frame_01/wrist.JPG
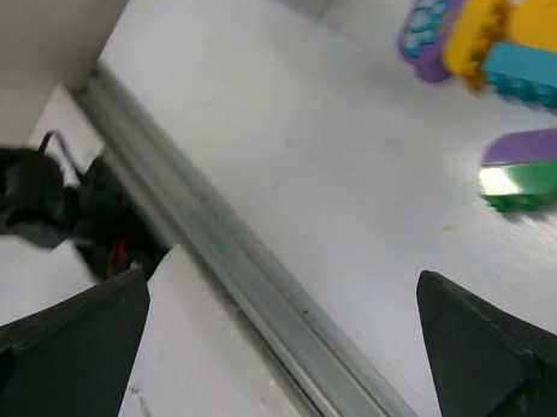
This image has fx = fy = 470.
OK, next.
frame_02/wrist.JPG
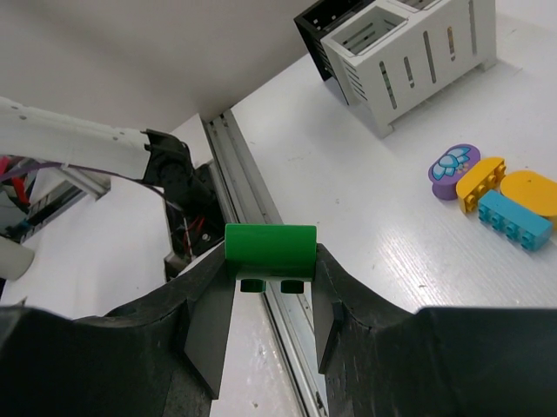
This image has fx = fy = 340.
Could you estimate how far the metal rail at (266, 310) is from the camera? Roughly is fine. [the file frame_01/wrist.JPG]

~16 inches

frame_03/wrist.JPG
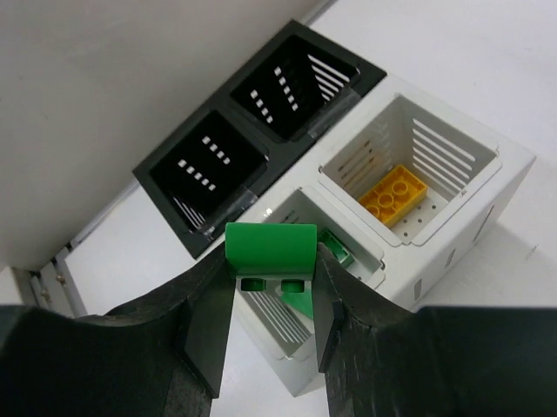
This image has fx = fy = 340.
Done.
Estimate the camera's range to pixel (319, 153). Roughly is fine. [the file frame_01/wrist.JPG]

~16 inches

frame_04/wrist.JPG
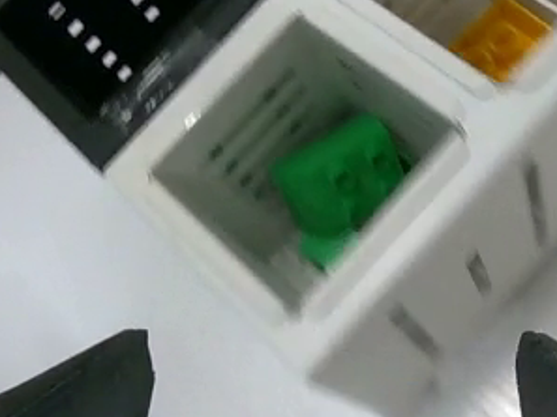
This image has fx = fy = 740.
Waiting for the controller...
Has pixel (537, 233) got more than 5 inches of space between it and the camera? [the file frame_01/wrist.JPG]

yes

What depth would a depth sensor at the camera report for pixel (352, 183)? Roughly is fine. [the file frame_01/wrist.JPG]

~15 inches

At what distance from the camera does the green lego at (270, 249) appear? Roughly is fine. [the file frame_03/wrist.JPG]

~5 inches

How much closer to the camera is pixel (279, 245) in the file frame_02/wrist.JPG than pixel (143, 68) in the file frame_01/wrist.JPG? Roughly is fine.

19 inches

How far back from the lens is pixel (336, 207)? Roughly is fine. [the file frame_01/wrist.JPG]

~15 inches

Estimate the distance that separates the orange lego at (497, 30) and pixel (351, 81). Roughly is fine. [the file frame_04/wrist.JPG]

~3 inches

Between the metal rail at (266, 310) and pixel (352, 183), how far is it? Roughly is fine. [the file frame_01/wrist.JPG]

~5 inches

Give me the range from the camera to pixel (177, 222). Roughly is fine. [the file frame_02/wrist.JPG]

~24 inches

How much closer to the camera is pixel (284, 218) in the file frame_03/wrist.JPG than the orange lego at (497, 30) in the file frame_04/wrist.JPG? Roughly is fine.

3 inches

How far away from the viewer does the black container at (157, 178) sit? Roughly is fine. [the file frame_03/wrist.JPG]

~11 inches

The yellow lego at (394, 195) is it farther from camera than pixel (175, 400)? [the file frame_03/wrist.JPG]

yes

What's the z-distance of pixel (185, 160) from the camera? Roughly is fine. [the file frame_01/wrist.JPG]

~20 inches

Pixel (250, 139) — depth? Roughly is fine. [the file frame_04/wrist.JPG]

~11 inches

